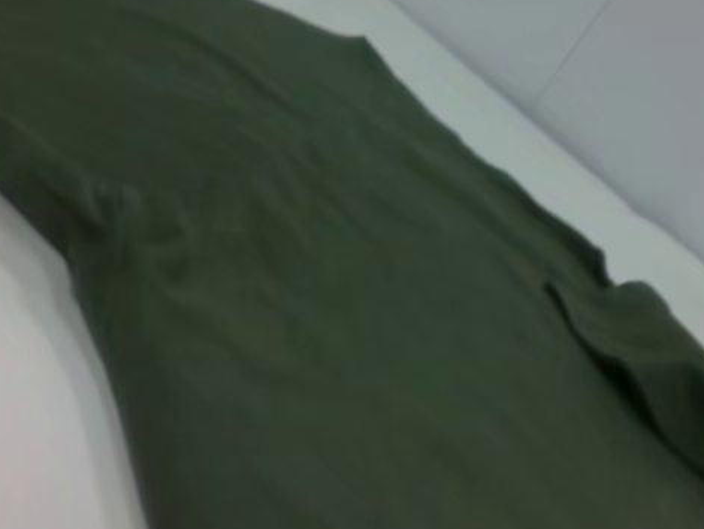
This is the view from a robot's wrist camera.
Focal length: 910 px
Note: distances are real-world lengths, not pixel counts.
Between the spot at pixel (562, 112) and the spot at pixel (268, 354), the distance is 83.4 cm.
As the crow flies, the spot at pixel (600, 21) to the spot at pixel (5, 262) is 91.8 cm.
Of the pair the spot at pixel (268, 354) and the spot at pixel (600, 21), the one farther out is the spot at pixel (600, 21).
